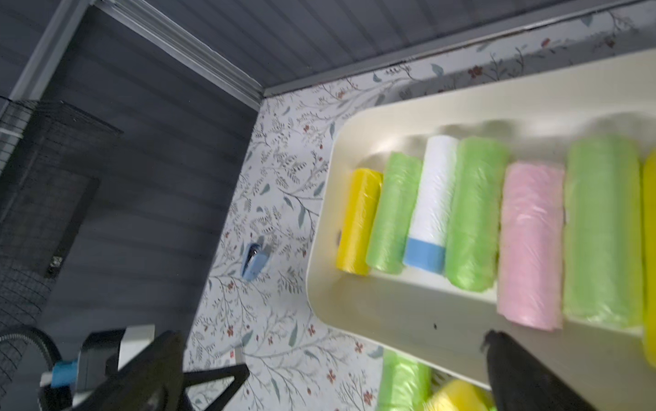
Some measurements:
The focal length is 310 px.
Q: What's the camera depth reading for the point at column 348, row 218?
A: about 40.9 centimetres
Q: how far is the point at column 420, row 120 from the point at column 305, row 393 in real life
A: about 37.0 centimetres
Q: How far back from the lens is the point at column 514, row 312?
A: about 26.9 centimetres
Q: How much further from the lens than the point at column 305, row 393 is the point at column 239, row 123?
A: about 32.8 centimetres
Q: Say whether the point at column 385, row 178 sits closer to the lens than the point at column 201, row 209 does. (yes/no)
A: yes
